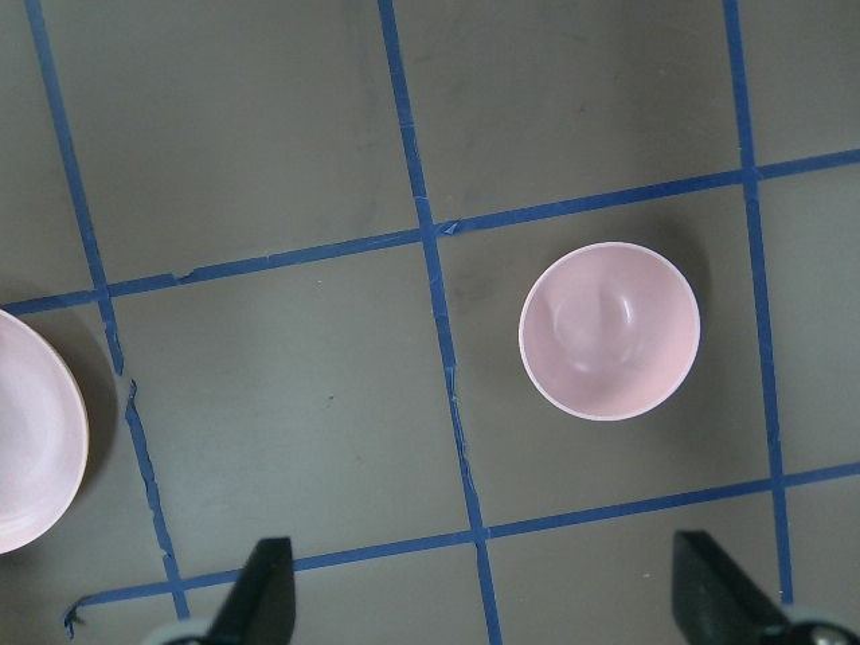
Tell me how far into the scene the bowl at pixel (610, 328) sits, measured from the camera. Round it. 18 in
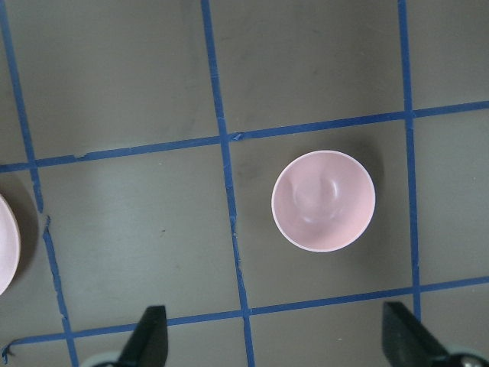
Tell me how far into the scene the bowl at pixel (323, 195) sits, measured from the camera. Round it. 18 in
